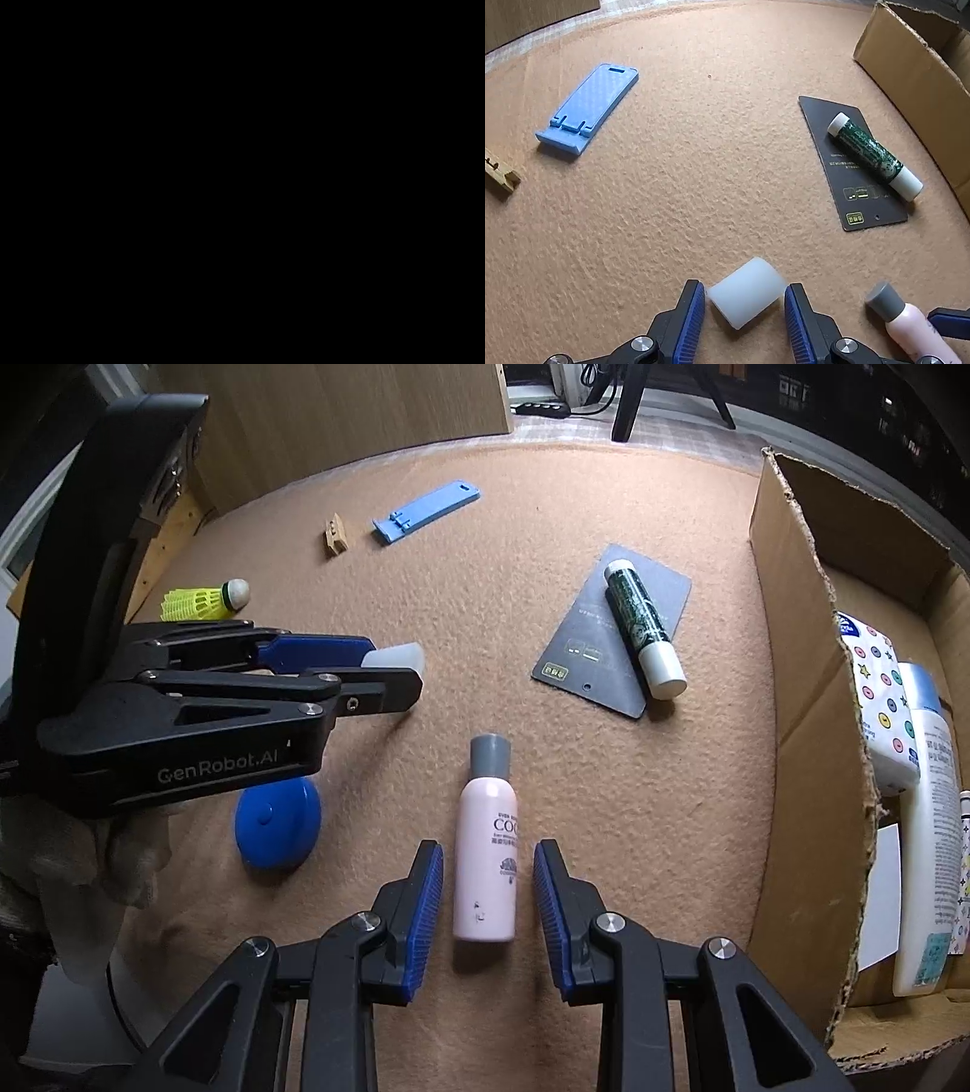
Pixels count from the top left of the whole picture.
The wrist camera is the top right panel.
**I'd like to know the width of the white translucent block located at column 746, row 297.
A. 69 millimeters
B. 32 millimeters
C. 47 millimeters
D. 22 millimeters**
D

**Sanity check: how long is the white translucent block located at column 746, row 297 really?
A. 31 millimeters
B. 76 millimeters
C. 49 millimeters**
A

**Find the depth of the bottle located at column 917, row 327.
A. 342 millimeters
B. 200 millimeters
C. 117 millimeters
D. 583 millimeters**
C

